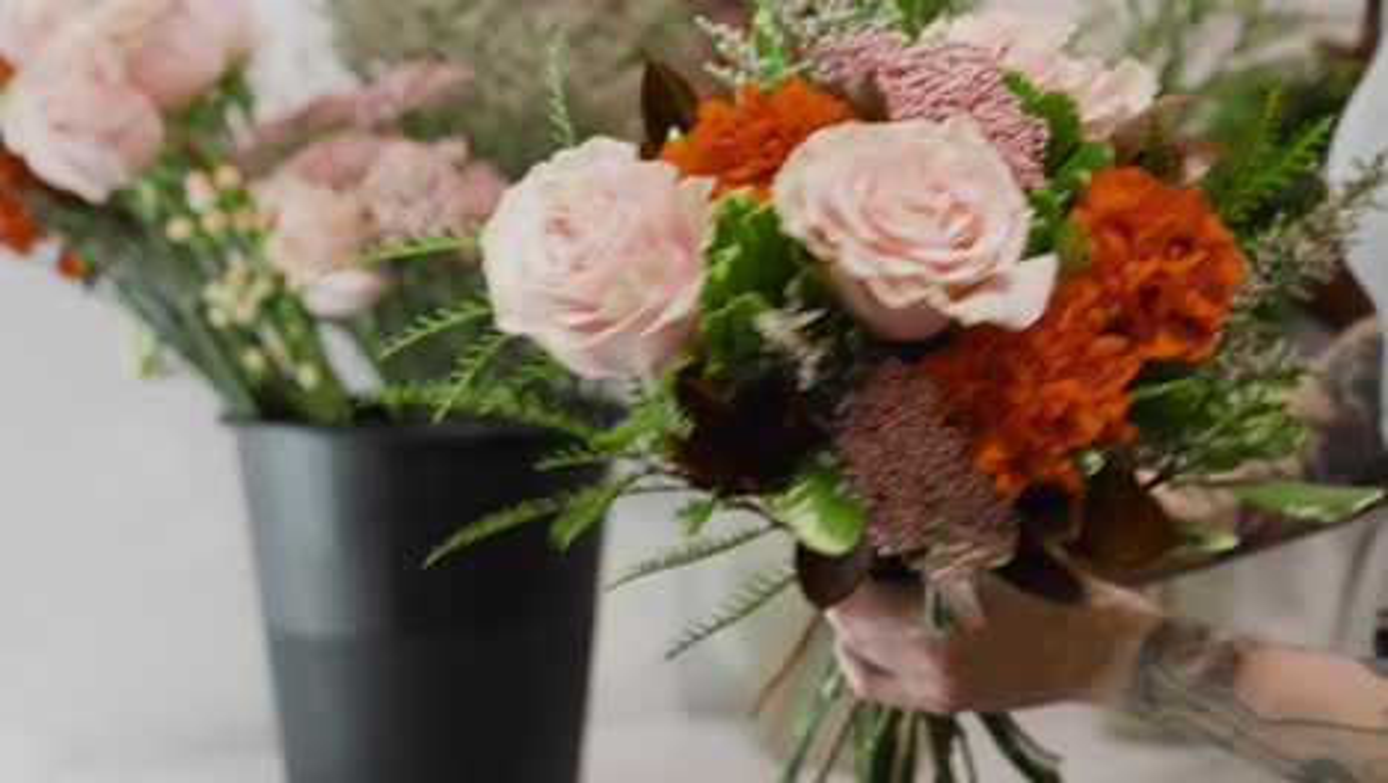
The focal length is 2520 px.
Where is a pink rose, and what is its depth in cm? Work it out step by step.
Location: (917, 226)
Opposite edges: (790, 158), (1048, 298)
Apparent size = sqrt((1048 - 790)^2 + (298 - 158)^2) = 294 px
True size: about 8.5 cm
Distance = focal length * true size / apparent size = 2520 * 8.5 / 294 = 72.9 cm
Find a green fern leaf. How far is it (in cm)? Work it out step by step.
Location: (689, 556)
Opposite edges: (609, 585), (772, 526)
Apparent size = sqrt((772 - 609)^2 + (585 - 526)^2) = 173 px
True size: about 5.6 cm
Distance = focal length * true size / apparent size = 2520 * 5.6 / 173 = 81.6 cm
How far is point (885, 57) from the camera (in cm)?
77.2
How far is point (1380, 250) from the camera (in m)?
0.977
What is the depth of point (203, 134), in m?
0.959
